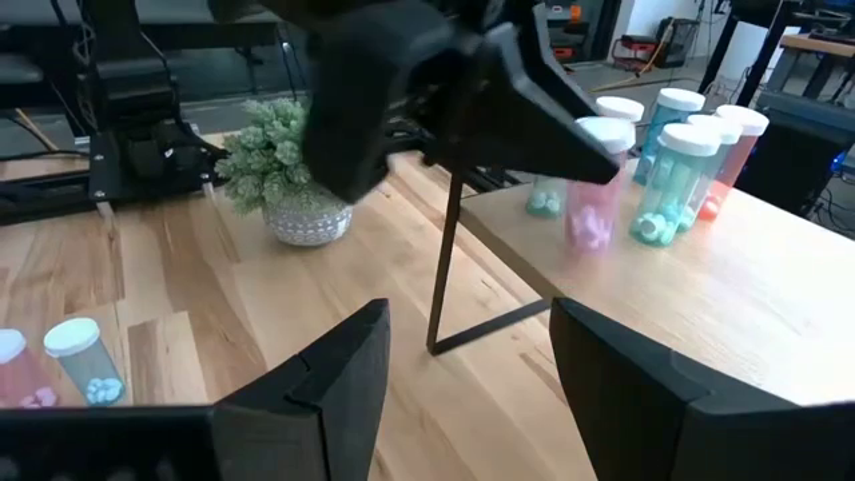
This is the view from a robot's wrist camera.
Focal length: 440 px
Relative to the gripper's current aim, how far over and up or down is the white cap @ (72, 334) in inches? Left by 9 inches, down by 4 inches.
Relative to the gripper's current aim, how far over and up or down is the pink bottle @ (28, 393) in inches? Left by 11 inches, down by 5 inches.
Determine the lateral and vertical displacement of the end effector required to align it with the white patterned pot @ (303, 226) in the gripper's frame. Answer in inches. Left by 6 inches, down by 3 inches.
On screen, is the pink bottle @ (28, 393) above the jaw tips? No.
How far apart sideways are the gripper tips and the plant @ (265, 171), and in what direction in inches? Left by 7 inches.
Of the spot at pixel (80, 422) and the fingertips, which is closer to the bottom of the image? The spot at pixel (80, 422).
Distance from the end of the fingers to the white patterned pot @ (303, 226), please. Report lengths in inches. 14 inches.
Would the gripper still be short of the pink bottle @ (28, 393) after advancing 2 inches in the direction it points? Yes.
